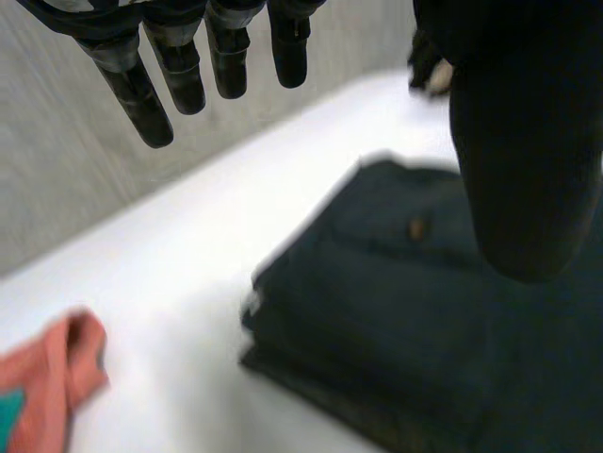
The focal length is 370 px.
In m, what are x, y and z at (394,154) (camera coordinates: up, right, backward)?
(0.097, 0.118, -0.476)

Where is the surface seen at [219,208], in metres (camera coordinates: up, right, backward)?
(0.029, -0.114, -0.506)

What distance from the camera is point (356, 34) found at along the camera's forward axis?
0.894m

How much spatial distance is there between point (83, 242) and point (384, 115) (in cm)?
52.5

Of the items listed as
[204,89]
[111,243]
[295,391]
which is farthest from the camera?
[204,89]

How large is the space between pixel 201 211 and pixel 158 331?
0.230m

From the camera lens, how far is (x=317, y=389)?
222 millimetres

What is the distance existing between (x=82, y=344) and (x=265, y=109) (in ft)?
1.954

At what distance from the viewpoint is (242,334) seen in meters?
0.286

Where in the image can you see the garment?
[396, 312]

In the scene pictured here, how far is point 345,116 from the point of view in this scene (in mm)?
689

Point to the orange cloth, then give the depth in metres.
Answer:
[52, 369], 0.274 metres

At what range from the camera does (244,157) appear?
2.211 feet

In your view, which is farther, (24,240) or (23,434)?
(24,240)

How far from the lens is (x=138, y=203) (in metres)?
0.648

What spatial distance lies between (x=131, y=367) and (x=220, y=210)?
0.247m

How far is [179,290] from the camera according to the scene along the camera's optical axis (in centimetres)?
36.5

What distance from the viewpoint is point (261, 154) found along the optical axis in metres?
0.656

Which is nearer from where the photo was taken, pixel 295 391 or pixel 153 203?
pixel 295 391
